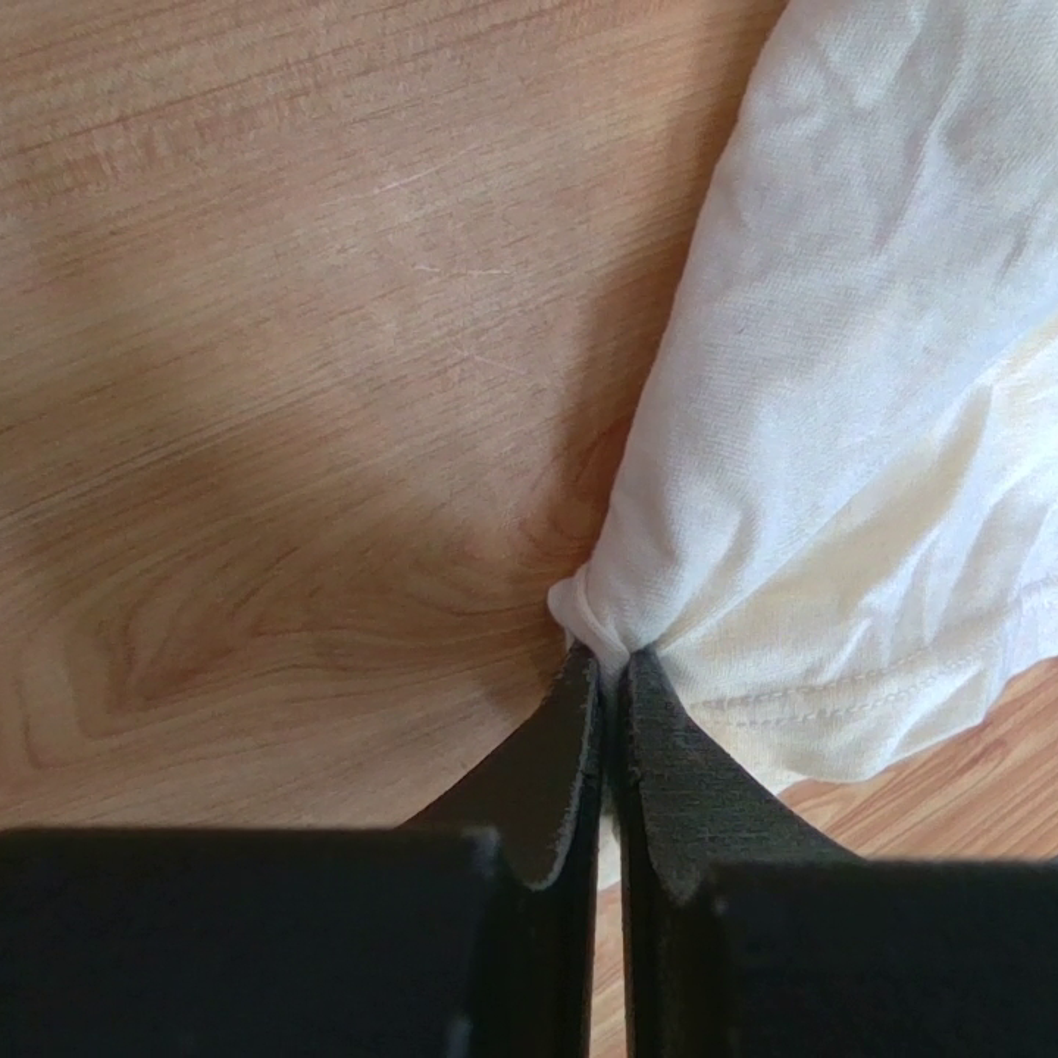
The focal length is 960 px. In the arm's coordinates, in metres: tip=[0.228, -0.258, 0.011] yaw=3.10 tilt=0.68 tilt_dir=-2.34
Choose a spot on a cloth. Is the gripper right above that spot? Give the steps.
Cloth: at (1052, 203)
Going straight down, the gripper lands at: (600, 646)
Gap right in the picture ≈ 0.078 m
Gap up in the picture ≈ 0.067 m
Picture right, in the arm's axes = (cos(yaw), sin(yaw)) = (cos(3.10), sin(3.10)) = (-0.999, 0.042)
Picture up, in the arm's axes = (-sin(yaw), cos(yaw)) = (-0.042, -0.999)
Move = gap right × picture right + gap up × picture up = 0.078 × (-0.999, 0.042) + 0.067 × (-0.042, -0.999) = (-0.081, -0.064) m
Goal = tip + move = (0.228, -0.258) + (-0.081, -0.064) = (0.147, -0.322) m
Length of the move = √((-0.081)² + (-0.064)²) = 0.103 m
Lined up (within 0.02 m)? 0.103 ≥ 0.02, so no
